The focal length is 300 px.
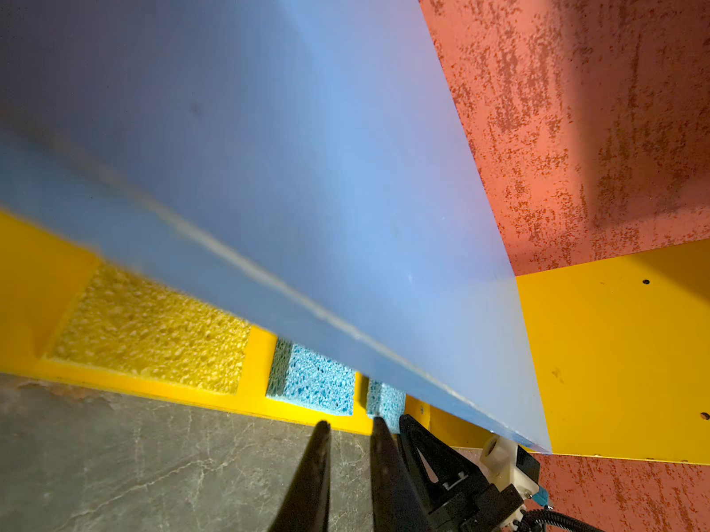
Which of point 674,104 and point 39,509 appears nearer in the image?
point 39,509

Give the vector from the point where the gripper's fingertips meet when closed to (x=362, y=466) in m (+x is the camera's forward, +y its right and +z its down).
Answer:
(0.181, 0.007, 0.123)

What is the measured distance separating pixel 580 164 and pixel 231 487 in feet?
1.36

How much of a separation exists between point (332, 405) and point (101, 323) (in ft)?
0.49

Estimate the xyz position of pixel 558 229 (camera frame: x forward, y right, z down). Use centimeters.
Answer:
(40.8, 27.5, -4.6)

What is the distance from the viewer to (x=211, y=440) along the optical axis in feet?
0.54

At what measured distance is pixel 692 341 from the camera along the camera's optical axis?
30.0cm

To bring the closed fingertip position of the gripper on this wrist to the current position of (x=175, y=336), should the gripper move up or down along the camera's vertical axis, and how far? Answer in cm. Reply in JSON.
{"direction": "up", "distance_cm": 2.0}

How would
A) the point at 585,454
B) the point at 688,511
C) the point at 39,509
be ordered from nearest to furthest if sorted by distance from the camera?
the point at 39,509 → the point at 585,454 → the point at 688,511

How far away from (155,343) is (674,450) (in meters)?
0.42

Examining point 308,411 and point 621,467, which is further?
point 621,467

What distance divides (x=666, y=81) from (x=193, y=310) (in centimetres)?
39.6

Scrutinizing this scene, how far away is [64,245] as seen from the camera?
117 mm

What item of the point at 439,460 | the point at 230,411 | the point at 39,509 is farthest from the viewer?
the point at 439,460

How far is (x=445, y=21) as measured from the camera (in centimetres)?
24.3

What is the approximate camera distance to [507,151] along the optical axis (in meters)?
0.33

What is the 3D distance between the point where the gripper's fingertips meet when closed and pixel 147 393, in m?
0.11

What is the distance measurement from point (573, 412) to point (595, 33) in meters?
0.34

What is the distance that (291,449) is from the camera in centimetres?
21.1

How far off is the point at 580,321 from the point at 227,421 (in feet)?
1.27

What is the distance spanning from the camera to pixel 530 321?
389 millimetres

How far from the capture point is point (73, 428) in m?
0.12

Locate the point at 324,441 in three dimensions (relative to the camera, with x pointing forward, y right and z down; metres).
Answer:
(0.083, -0.009, 0.045)

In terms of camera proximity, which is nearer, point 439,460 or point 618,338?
point 439,460

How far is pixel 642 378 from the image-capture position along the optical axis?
0.31 m

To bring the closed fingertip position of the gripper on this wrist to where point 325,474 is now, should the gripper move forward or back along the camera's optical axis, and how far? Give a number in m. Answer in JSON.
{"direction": "back", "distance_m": 0.023}

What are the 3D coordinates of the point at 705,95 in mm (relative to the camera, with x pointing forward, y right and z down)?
(260, 302, -137)
